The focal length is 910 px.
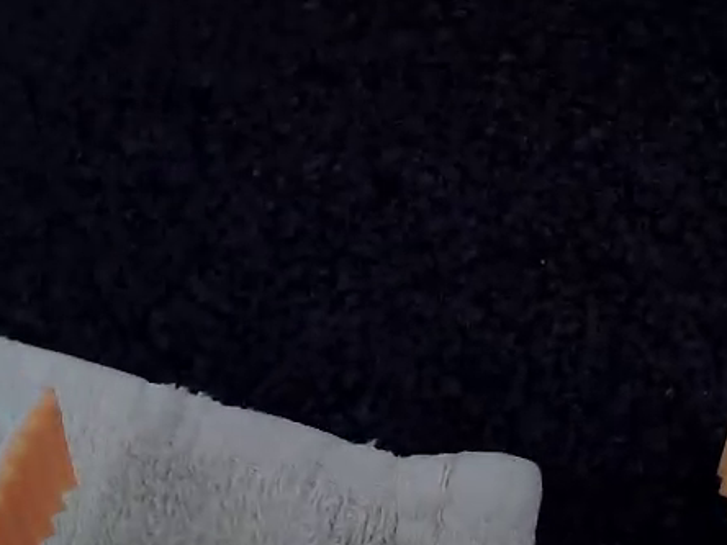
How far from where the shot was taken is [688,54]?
141mm

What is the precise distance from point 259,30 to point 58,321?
6.1 centimetres

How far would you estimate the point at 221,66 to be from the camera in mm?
152

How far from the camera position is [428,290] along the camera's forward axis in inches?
5.23

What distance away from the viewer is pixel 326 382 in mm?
130

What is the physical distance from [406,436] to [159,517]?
3.8 centimetres

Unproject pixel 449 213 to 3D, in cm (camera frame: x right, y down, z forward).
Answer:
(1.3, -0.9, 13.6)

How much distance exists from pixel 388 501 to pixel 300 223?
0.147ft

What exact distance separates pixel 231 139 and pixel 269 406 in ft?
0.147

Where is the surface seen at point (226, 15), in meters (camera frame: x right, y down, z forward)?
(-0.025, -0.046, 0.156)

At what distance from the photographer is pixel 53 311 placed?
0.460 feet

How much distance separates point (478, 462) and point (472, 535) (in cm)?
1.1

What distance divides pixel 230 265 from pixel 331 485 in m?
0.038

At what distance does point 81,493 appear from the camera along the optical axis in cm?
12.7

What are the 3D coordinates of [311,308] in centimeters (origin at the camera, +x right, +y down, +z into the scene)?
(-0.8, 0.5, 13.4)

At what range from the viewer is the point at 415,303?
13.2 centimetres

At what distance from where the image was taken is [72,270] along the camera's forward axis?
0.142 m

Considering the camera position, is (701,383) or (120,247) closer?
(701,383)

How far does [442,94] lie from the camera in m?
0.144

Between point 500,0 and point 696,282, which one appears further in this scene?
point 500,0
